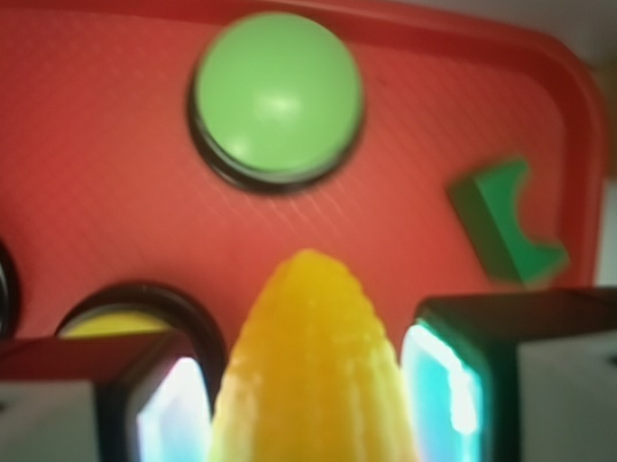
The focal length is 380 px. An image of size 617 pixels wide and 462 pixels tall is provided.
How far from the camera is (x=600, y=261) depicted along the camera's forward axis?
0.760ft

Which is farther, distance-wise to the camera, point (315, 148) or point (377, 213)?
point (377, 213)

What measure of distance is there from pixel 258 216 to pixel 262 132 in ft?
0.17

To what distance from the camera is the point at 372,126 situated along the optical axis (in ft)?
0.66

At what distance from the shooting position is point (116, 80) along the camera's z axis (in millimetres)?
179

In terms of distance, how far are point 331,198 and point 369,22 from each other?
0.09m

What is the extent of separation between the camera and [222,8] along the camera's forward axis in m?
0.17

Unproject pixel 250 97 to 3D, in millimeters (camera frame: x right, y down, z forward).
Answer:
(-24, -55, 153)

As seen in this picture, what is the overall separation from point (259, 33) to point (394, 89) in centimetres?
8.2

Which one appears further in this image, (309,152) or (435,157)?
(435,157)

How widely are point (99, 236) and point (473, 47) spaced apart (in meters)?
0.22

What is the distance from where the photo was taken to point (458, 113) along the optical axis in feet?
0.68

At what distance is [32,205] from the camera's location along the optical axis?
17.8 cm

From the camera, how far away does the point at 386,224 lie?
20.5 centimetres

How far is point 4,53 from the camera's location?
0.554 feet

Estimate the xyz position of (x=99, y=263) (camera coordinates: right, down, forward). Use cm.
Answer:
(-10.5, 1.6, 18.4)

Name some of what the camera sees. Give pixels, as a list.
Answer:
- yellow button [117, 325]
- small yellow ribbed corn cob [313, 355]
